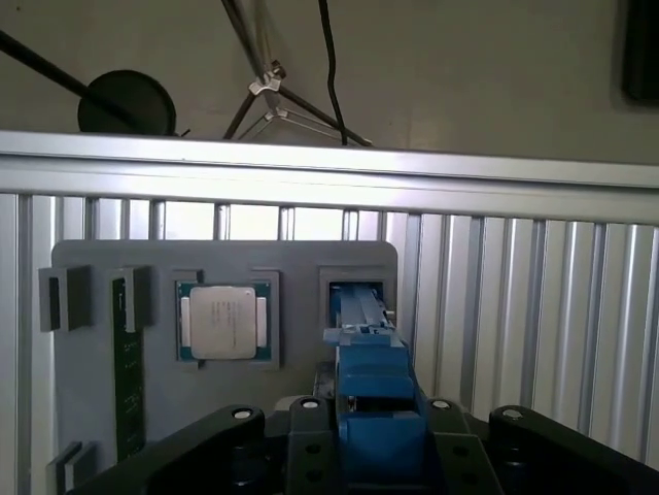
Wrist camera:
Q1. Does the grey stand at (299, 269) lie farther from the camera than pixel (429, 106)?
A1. no

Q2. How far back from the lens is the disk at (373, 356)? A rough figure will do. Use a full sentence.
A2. The photo places the disk at (373, 356) at a depth of 0.13 meters.

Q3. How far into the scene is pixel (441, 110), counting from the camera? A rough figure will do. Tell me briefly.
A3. Looking through the camera, pixel (441, 110) is about 1.08 meters away.

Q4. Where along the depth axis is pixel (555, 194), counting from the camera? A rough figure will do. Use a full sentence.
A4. From where the picture was taken, pixel (555, 194) is about 0.27 meters away.

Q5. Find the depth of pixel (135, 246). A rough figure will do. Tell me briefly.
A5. The photo places pixel (135, 246) at a depth of 0.24 meters.

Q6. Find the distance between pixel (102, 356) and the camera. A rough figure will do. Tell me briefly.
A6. Looking through the camera, pixel (102, 356) is about 0.24 meters away.

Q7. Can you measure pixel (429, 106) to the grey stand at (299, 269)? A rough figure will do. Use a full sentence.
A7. The segment joining pixel (429, 106) and the grey stand at (299, 269) has a length of 0.97 meters.

